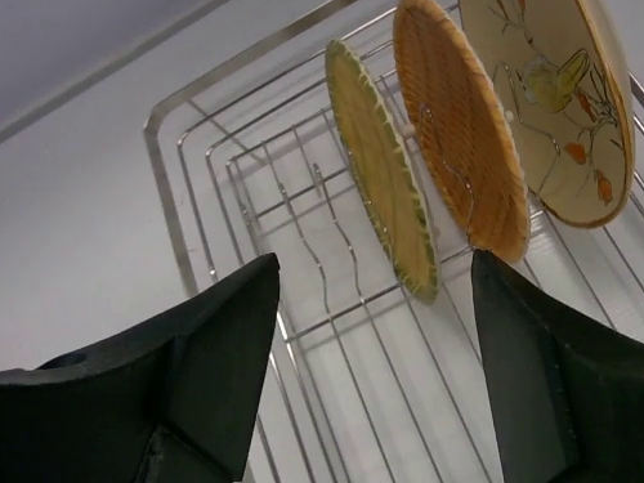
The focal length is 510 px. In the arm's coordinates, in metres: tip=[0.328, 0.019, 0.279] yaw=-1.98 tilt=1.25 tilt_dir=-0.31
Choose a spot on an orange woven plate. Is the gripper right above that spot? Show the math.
Orange woven plate: pixel (461, 130)
Going straight down, the gripper lands at: (487, 338)
Offset right in the picture ≈ 0.003 m
Offset up in the picture ≈ 0.128 m
Picture right, in the arm's axes = (cos(yaw), sin(yaw)) = (cos(-1.98), sin(-1.98)) = (-0.398, -0.917)
Picture up, in the arm's axes = (-sin(yaw), cos(yaw)) = (0.917, -0.398)
Move = offset right × picture right + offset up × picture up = 0.003 × (-0.398, -0.917) + 0.128 × (0.917, -0.398) = (0.116, -0.054) m
Goal = tip + move = (0.328, 0.019) + (0.116, -0.054) = (0.444, -0.035) m
Distance to move = √(0.116² + (-0.054)²) = 0.128 m
Lined up (within 0.02 m)? 0.128 ≥ 0.02, so no
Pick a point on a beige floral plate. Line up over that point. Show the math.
Beige floral plate: pixel (545, 66)
Going straight down, the gripper lands at: (487, 338)
Offset right in the picture ≈ 0.061 m
Offset up in the picture ≈ 0.144 m
Picture right, in the arm's axes = (cos(yaw), sin(yaw)) = (cos(-1.98), sin(-1.98)) = (-0.398, -0.917)
Picture up, in the arm's axes = (-sin(yaw), cos(yaw)) = (0.917, -0.398)
Move = offset right × picture right + offset up × picture up = 0.061 × (-0.398, -0.917) + 0.144 × (0.917, -0.398) = (0.108, -0.113) m
Goal = tip + move = (0.328, 0.019) + (0.108, -0.113) = (0.436, -0.094) m
Distance to move = √(0.108² + (-0.113)²) = 0.156 m
Lined up before moving (within 0.02 m)? 0.156 ≥ 0.02, so no
